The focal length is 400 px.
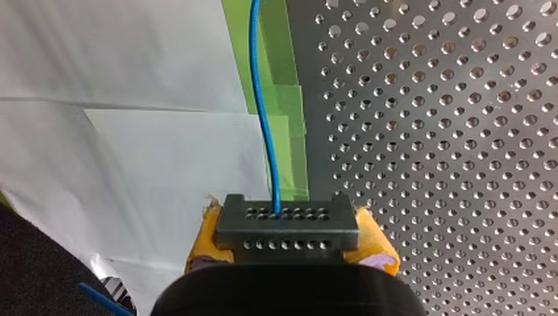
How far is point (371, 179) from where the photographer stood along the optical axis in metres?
0.364

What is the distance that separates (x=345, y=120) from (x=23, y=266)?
1.526ft

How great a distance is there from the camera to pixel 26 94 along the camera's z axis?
431 millimetres

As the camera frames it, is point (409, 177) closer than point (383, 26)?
No

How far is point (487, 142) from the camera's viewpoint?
1.044 feet

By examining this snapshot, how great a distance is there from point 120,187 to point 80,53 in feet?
0.539

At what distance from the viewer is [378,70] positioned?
1.012 feet

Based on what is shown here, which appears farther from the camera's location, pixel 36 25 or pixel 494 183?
pixel 36 25

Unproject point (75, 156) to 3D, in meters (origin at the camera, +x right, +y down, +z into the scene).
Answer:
(-0.239, -0.015, 0.464)

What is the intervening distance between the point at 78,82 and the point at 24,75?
0.068 metres

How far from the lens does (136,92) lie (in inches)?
15.15

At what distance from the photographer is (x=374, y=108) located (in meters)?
0.326

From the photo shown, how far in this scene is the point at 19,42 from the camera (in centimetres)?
39.5

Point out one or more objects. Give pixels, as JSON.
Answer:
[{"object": "dark connector", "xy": [287, 223]}, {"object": "blue cable", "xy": [259, 99]}]

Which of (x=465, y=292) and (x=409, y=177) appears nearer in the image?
(x=409, y=177)

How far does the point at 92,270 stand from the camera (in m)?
0.595

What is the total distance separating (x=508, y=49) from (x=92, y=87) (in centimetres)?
36.8

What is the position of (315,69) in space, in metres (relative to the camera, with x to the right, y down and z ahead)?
(0.028, -0.081, 0.320)
